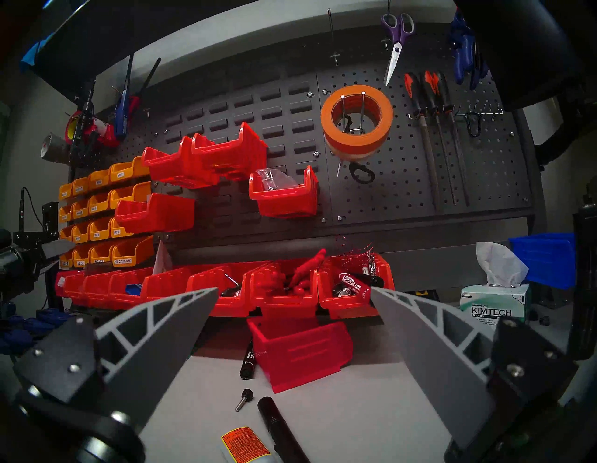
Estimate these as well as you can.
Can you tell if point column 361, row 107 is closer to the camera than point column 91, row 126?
Yes

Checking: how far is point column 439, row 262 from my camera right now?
416 mm or so.

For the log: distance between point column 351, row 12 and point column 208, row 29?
About 523 mm apart.

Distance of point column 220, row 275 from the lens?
About 448 mm.

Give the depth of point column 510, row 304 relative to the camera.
The depth is 309 mm.

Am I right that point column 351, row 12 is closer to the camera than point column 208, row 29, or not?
Yes

